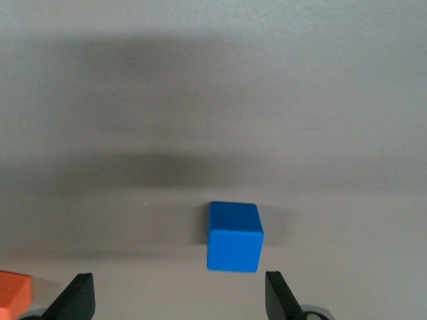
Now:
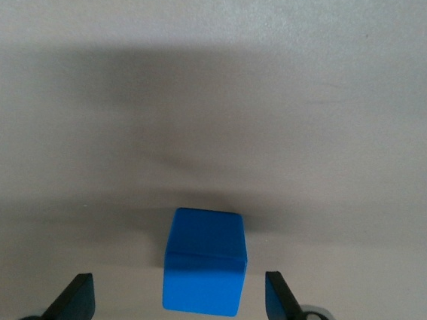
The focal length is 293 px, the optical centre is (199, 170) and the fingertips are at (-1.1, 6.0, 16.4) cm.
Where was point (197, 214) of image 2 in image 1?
[225, 205]
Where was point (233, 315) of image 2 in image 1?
[254, 270]
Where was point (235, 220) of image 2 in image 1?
[252, 208]
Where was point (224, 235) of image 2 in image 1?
[247, 218]
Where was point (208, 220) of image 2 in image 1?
[234, 209]
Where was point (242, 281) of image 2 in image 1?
[262, 246]
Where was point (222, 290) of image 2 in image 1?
[248, 253]
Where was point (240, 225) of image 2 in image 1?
[256, 211]
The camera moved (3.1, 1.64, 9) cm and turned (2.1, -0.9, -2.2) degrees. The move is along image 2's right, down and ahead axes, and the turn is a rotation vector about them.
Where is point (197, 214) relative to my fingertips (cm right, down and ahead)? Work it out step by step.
In image 1: (225, 205)
Lens distortion: small
Without the rotation = (225, 205) rotated by (-2.1, 0.9, 2.2) degrees = (228, 217)
Shift in x = 228 − 197 = 31 px
Pixels from centre = 228 − 199 = 29 px
Depth = (focal length × move right − pixels from centre × move ahead) ÷ shift = (293 × 3.1 − 29 × 9) ÷ 31 = (908.3 − 261) ÷ 31 = 647.3 ÷ 31 = 20.9 cm
Right of the camera = (x − centre x) × depth ÷ focal length = (197 − 199) × 20.9 ÷ 293 = -0.1 cm
Down from the camera = (y − centre y) × depth ÷ focal length = (214 − 170) × 20.9 ÷ 293 = 3.1 cm
Offset = (right, down, depth) − fingertips = (-0.1, 3.1, 20.9) − (-1.1, 6.0, 16.4) = (1.0, -2.9, 4.5) cm
Is that point where the fingertips would close? no
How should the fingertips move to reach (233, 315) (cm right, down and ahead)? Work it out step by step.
In image 1: (254, 270)
Lens distortion: small
Without the rotation = (254, 270) rotated by (-2.1, 0.9, 2.2) degrees = (255, 285)
Shift in y = 285 − 315 = -30 px
Pixels from centre = 285 − 170 = 115 px
Depth = (focal length × move down − pixels from centre × move ahead) ÷ shift = (293 × 1.64 − 115 × 9) ÷ (-30) = (480.52 − 1035) ÷ (-30) = -554.48 ÷ (-30) = 18.5 cm
Right of the camera = (x − centre x) × depth ÷ focal length = (233 − 199) × 18.5 ÷ 293 = 2.1 cm
Down from the camera = (y − centre y) × depth ÷ focal length = (315 − 170) × 18.5 ÷ 293 = 9.2 cm
Offset = (right, down, depth) − fingertips = (2.1, 9.2, 18.5) − (-1.1, 6.0, 16.4) = (3.2, 3.2, 2.1) cm
Is that point where the fingertips would close? no
